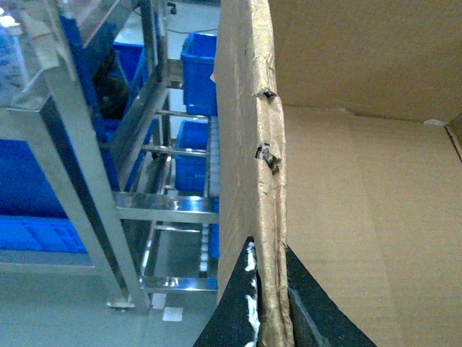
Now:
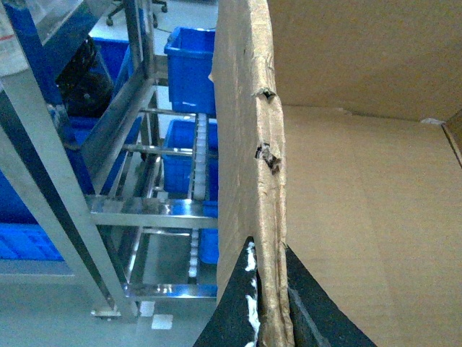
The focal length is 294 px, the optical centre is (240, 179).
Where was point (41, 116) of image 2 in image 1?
[81, 118]
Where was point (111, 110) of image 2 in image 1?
[131, 112]
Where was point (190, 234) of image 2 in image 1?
[200, 230]
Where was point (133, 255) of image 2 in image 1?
[147, 251]
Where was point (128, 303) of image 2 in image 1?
[141, 294]
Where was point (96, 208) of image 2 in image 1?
[121, 204]
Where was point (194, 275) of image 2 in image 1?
[205, 269]
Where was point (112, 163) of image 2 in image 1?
[132, 162]
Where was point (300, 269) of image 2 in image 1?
on the gripper
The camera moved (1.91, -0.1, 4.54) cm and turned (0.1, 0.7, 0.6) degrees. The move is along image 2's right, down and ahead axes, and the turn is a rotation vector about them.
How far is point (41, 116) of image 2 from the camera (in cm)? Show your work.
Match in image 1: (81, 118)
Lens distortion: small
With the camera's turn undone = (81, 118) rotated by (-0.1, -0.7, -0.6) degrees = (76, 120)
Shift in x = 76 - 41 = 35 px
Pixels from centre = 76 - 240 = -164 px
Depth = (focal length * move right - pixels from centre * move ahead) / shift = (294 * 1.91 - (-164) * 4.54) / 35 = (561.54 - (-744.56)) / 35 = 1306.1 / 35 = 37.3 cm
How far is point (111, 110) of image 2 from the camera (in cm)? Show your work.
Match in image 1: (131, 112)
Lens distortion: small
With the camera's turn undone = (131, 112) rotated by (-0.1, -0.7, -0.6) degrees = (126, 113)
Shift in x = 126 - 111 = 15 px
Pixels from centre = 126 - 240 = -114 px
Depth = (focal length * move right - pixels from centre * move ahead) / shift = (294 * 1.91 - (-114) * 4.54) / 15 = (561.54 - (-517.56)) / 15 = 1079.1 / 15 = 71.9 cm
